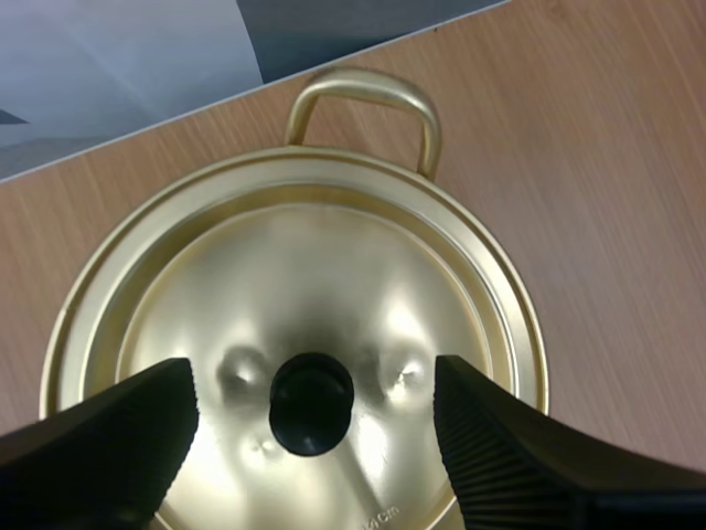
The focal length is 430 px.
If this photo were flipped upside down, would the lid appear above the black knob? no
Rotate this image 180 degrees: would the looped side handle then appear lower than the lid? yes
